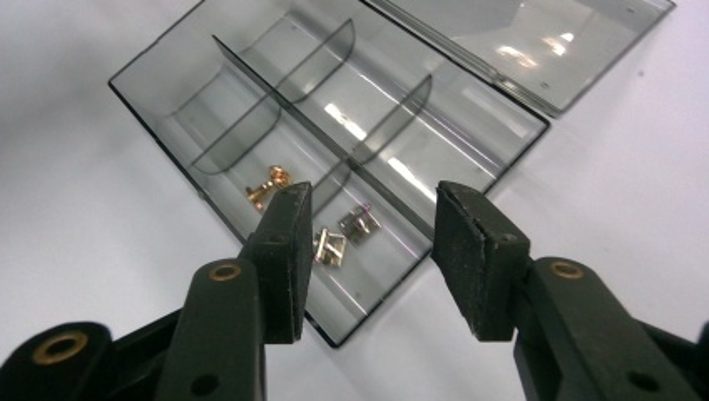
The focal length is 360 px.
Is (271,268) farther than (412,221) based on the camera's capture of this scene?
No

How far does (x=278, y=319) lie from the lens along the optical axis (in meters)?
0.077

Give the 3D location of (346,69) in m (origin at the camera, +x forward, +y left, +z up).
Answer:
(0.219, 0.004, 0.079)

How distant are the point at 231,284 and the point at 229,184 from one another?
14.9 centimetres

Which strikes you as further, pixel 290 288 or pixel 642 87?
pixel 642 87

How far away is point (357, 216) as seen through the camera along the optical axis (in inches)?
7.49

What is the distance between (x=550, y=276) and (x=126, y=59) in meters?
0.299

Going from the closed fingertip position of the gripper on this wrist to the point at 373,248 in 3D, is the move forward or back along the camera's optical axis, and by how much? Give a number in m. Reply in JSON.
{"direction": "forward", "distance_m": 0.072}

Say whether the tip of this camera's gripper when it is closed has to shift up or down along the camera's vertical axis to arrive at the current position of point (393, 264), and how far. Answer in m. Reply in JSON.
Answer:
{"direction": "down", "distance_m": 0.026}

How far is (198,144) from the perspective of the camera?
220 millimetres

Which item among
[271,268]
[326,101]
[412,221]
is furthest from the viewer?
[326,101]

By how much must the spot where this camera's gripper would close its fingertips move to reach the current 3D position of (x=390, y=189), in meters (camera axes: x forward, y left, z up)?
(0.080, -0.011, 0.012)

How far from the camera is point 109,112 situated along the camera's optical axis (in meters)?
0.245

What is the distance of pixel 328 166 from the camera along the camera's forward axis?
0.202m

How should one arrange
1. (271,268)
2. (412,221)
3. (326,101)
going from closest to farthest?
(271,268), (412,221), (326,101)

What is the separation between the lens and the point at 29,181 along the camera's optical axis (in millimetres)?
239

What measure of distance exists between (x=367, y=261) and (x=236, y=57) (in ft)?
0.460

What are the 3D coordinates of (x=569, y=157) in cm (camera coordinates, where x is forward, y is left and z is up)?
(18.3, -10.9, 2.1)

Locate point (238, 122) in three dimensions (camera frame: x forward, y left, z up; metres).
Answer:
(0.191, 0.061, 0.041)

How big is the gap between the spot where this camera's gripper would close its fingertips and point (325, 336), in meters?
0.051

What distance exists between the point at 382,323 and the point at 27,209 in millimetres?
237

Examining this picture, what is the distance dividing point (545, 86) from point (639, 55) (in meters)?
0.051

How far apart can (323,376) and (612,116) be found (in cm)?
19.6

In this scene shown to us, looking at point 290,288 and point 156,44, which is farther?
point 156,44

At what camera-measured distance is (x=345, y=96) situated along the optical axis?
0.214 metres

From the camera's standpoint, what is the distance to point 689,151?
0.174 metres

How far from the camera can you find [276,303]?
76 mm
